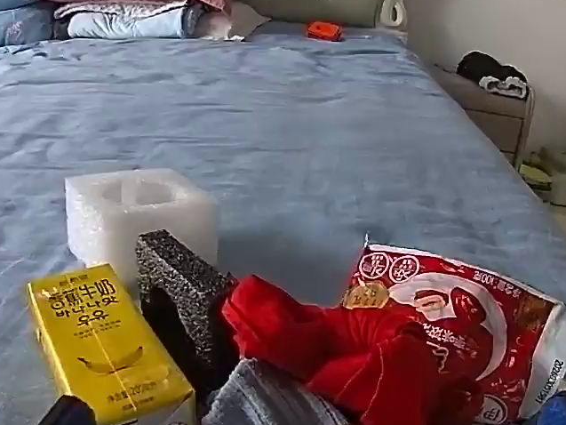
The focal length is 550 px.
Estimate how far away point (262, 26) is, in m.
1.770
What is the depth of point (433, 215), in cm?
49.6
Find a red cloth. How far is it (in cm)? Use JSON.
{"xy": [371, 360], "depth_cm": 19.4}
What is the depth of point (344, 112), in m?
0.811
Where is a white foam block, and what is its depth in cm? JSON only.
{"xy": [115, 208], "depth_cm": 30.9}
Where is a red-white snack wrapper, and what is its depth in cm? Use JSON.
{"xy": [490, 328], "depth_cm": 25.0}
